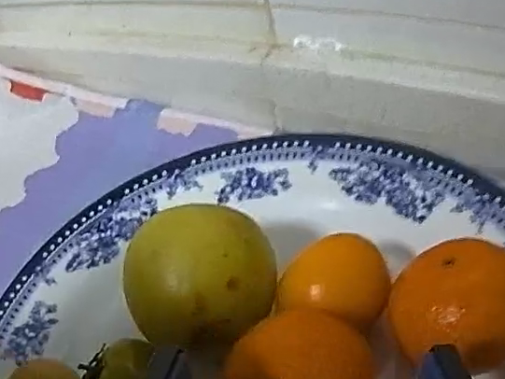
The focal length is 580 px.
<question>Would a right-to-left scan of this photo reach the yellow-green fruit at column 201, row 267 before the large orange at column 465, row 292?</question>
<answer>no</answer>
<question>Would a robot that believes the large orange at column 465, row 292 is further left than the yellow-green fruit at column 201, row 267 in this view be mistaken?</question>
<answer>yes</answer>
